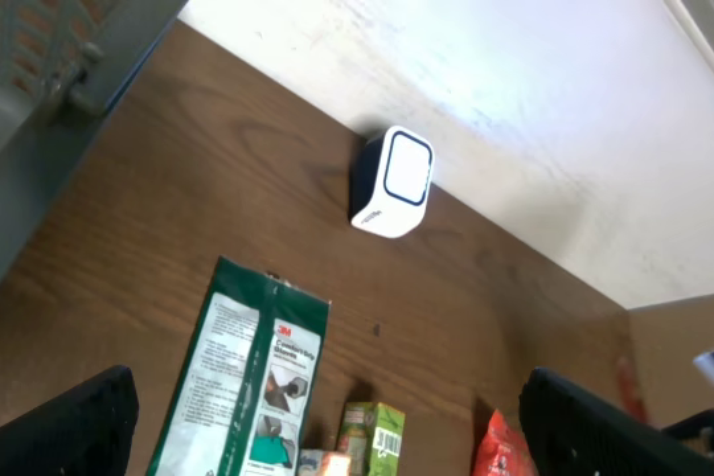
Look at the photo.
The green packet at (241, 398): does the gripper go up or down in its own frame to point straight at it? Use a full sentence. To aim directly at the green packet at (241, 398), the end effector must shift, in its own frame, down.
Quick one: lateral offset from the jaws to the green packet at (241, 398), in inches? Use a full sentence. The TCP must translate sideways to align with the green packet at (241, 398), by 3.1 in to the left.
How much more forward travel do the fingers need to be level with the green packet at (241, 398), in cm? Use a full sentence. The green packet at (241, 398) lies ahead of the gripper tips, along the gripper axis, by 21.8 cm.
